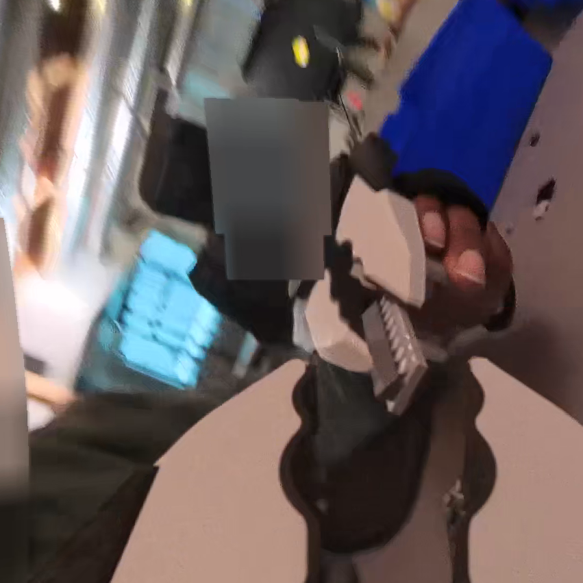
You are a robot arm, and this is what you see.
From the camera's point of view, is the point at x=220, y=427 or the point at x=458, y=140 farther away? Tell me briefly. -> The farther one is the point at x=458, y=140.
From the camera's point of view, is the point at x=566, y=41 or the point at x=123, y=479 farther away? Tell me briefly. -> The farther one is the point at x=566, y=41.
From the camera's point of view, is the point at x=386, y=90 or the point at x=519, y=464 farther away? Tell me briefly. -> The farther one is the point at x=386, y=90.
The point at x=519, y=464 to the point at x=386, y=90, how far? Tell me briefly. -> They're about 151.0cm apart.
